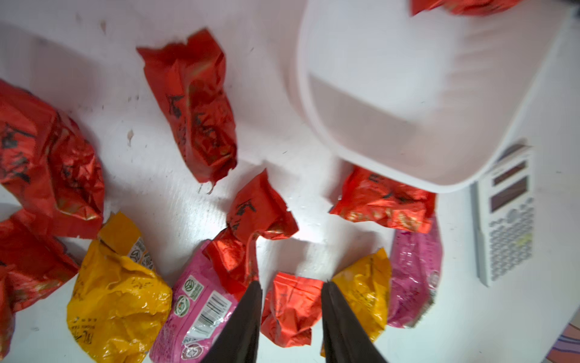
[INFO] remaining stroke from the gripper tips to the pink bag at pixel (202, 306): 3 cm
[INFO] range to the red tea bag at pixel (293, 305) from gripper tips: 10 cm
[INFO] end effector centering move for the red sachet at pixel (51, 173): 14 cm to the left, 4 cm up
